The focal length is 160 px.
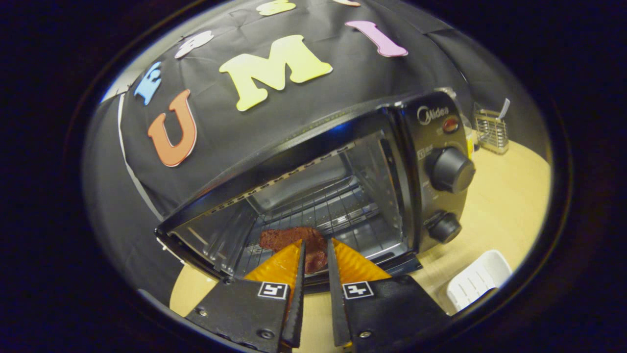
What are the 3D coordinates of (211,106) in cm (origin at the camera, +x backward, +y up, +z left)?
(-40.0, 28.7, 35.7)

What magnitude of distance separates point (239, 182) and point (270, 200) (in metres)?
0.294

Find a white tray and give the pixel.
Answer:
(478, 279)

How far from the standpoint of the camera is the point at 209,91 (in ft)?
1.233

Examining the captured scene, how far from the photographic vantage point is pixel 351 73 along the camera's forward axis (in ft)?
1.300

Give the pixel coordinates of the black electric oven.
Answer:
(430,127)

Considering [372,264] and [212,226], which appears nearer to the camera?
[372,264]

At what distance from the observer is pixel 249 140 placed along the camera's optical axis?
18.59 inches

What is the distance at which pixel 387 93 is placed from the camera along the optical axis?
1.388 feet

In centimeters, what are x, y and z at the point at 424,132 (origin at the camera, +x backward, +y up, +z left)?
(-7.7, 3.4, -6.9)

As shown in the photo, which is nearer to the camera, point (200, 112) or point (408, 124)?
point (408, 124)

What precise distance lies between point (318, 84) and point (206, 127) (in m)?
0.415

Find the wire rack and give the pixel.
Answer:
[338,211]

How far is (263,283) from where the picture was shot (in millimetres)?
66

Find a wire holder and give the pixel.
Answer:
[492,132]

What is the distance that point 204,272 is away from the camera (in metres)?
0.149

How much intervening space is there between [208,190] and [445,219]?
218mm

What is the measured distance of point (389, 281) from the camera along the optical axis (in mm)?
61

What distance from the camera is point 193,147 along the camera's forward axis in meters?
0.452

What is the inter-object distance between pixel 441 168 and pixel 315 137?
0.294 ft

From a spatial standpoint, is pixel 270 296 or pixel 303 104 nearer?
pixel 270 296
